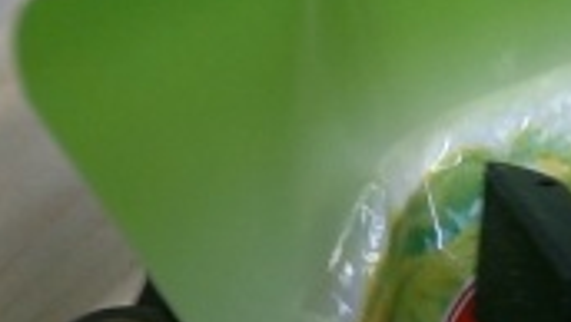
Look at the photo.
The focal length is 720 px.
Estimate how far from the lens the point at (11, 224) is. Reply in plain English. Depth: 0.128 m.
If I'm looking through this camera, how far away is the point at (569, 237)? Reply in plain English. It's roughly 0.081 m from the lens.
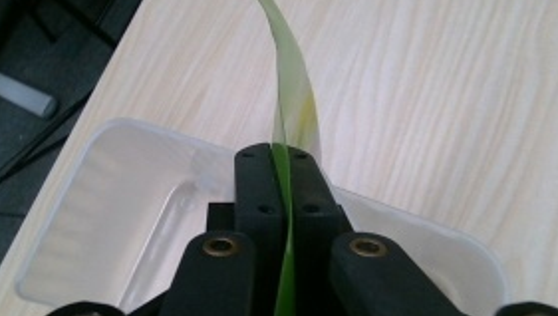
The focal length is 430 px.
Estimate how far from the lens the point at (435, 116) is. Reply in plain English. Depth: 0.295 m.
If I'm looking through this camera, how far away is the point at (344, 66)? Reply in plain English. It's roughly 0.327 m from the lens.
